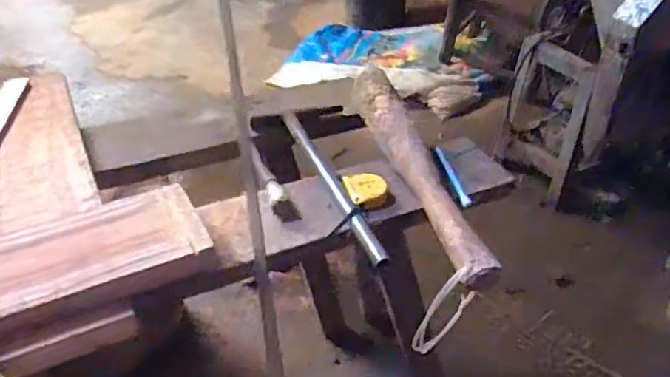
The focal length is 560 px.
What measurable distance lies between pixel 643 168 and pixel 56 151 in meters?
1.25

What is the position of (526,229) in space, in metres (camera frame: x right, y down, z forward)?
(0.545, 0.117, 1.589)

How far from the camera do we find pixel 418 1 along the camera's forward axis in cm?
249.0

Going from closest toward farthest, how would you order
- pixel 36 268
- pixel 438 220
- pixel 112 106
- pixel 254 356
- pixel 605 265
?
pixel 36 268, pixel 438 220, pixel 254 356, pixel 605 265, pixel 112 106

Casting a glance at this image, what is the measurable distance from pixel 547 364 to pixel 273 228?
0.78m

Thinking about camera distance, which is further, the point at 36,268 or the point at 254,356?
the point at 254,356

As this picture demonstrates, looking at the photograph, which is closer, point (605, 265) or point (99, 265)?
point (99, 265)

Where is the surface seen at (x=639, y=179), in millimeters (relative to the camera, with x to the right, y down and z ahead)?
(734, -22, 1345)

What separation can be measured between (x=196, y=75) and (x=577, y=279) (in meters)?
1.83

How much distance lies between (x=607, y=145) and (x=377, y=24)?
1406mm

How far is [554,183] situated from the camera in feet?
4.87

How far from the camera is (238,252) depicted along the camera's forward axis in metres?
0.72

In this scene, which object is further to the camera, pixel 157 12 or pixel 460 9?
pixel 157 12

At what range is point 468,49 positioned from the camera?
200.6cm

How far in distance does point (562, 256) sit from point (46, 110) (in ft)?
4.16

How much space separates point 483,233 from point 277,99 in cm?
90.6

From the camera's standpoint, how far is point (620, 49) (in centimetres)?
118.6

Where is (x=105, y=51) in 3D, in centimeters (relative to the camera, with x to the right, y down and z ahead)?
(-104.9, -62.7, 254.6)

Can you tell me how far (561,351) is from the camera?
3.899 feet

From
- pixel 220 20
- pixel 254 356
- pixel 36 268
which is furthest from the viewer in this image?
pixel 220 20

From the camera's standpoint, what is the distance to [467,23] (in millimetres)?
1970

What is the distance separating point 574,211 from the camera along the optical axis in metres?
1.46

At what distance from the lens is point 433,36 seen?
222.5 cm
